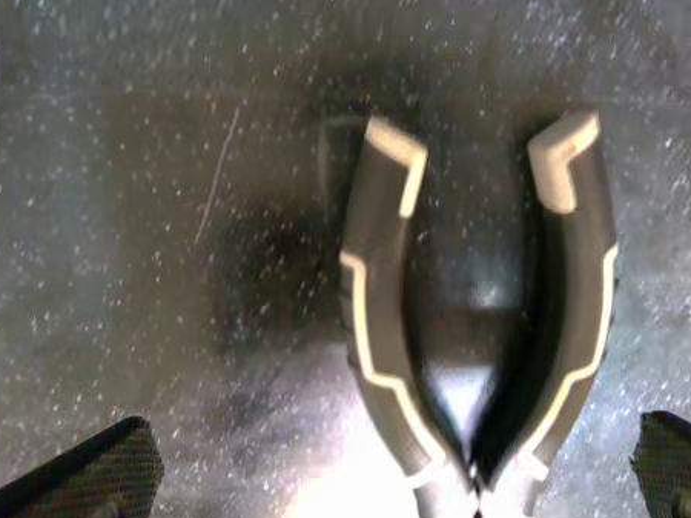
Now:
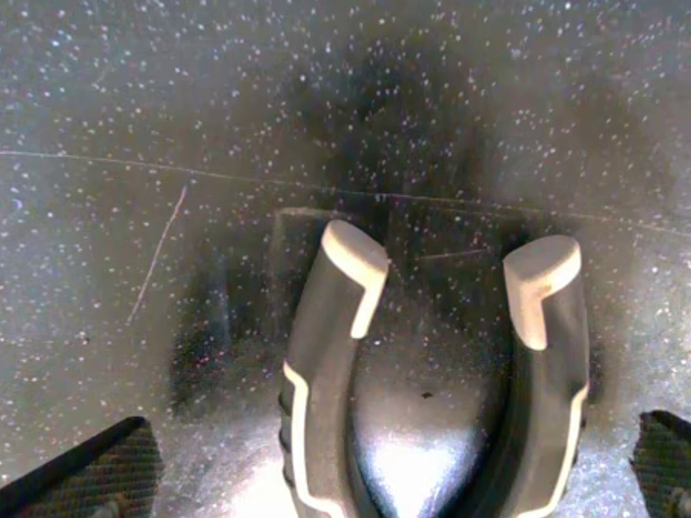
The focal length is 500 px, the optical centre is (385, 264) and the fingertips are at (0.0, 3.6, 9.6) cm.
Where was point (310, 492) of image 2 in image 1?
[375, 370]
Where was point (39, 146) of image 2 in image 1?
[108, 84]
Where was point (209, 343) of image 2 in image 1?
[269, 254]
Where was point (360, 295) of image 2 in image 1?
[405, 174]
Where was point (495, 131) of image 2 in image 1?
[508, 26]
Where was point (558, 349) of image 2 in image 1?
[586, 209]
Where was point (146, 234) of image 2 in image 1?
[206, 156]
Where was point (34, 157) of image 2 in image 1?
[105, 95]
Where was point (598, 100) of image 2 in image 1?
out of view
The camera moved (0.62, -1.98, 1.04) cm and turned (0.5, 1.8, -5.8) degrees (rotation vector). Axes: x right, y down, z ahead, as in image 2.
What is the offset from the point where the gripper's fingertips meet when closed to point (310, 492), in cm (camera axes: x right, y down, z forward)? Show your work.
Same point in image 1: (375, 370)
Lens distortion: small
With the camera's turn undone = (375, 370) rotated by (-0.5, -1.8, 5.8) degrees = (348, 372)
Disparity in y = 372 - 492 = -120 px
Pixels from centre = 372 - 264 = 108 px
Depth = (focal length * move down - pixels from centre * move ahead) / disparity = (500 * (-1.98) - 108 * 1.04) / (-120) = (-990 - 112.32) / (-120) = -1102.32 / (-120) = 9.2 cm
Right of the camera = (x - centre x) * depth / focal length = (310 - 385) * 9.2 / 500 = -1.4 cm
Down from the camera = (y - centre y) * depth / focal length = (492 - 264) * 9.2 / 500 = 4.2 cm
Offset = (right, down, depth) - fingertips = (-1.4, 4.2, 9.2) - (0.0, 3.6, 9.6) = (-1.4, 0.6, -0.4) cm
Would the fingertips close on that exact spot? yes
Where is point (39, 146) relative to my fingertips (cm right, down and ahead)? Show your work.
Same point in image 1: (108, 84)
Lens distortion: small
With the camera's turn undone = (108, 84) rotated by (-0.5, -1.8, 5.8) degrees = (108, 58)
Disparity in y = 58 - 146 = -88 px
Pixels from centre = 58 - 264 = -206 px
Depth = (focal length * move down - pixels from centre * move ahead) / disparity = (500 * (-1.98) - (-206) * 1.04) / (-88) = (-990 - (-214.24)) / (-88) = -775.76 / (-88) = 8.8 cm
Right of the camera = (x - centre x) * depth / focal length = (39 - 385) * 8.8 / 500 = -6.1 cm
Down from the camera = (y - centre y) * depth / focal length = (146 - 264) * 8.8 / 500 = -2.1 cm
Offset = (right, down, depth) - fingertips = (-6.1, -2.1, 8.8) - (0.0, 3.6, 9.6) = (-6.1, -5.7, -0.8) cm
Would the fingertips close on that exact spot? no
